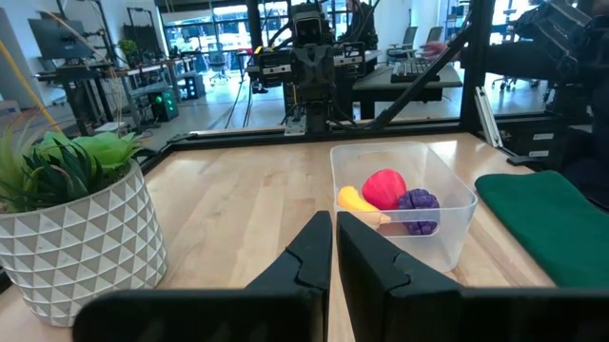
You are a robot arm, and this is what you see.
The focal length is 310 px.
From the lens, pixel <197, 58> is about 453.3 centimeters away.
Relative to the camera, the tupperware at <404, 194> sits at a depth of 39.4 centimeters.
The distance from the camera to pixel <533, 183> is 44.8 centimeters.
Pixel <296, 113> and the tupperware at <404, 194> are 55.8 centimeters apart.
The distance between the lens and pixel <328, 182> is 54.7 centimeters.
